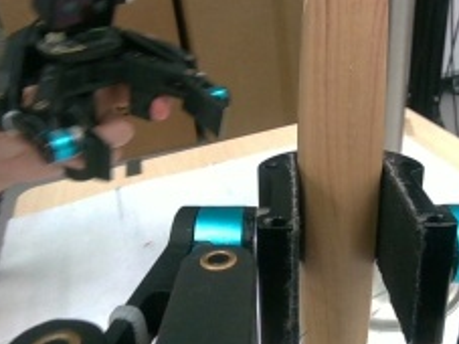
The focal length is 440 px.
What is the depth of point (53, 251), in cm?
44.3
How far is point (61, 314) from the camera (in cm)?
37.1
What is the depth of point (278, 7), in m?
1.774
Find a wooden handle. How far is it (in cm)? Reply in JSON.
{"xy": [346, 9], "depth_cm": 7.9}
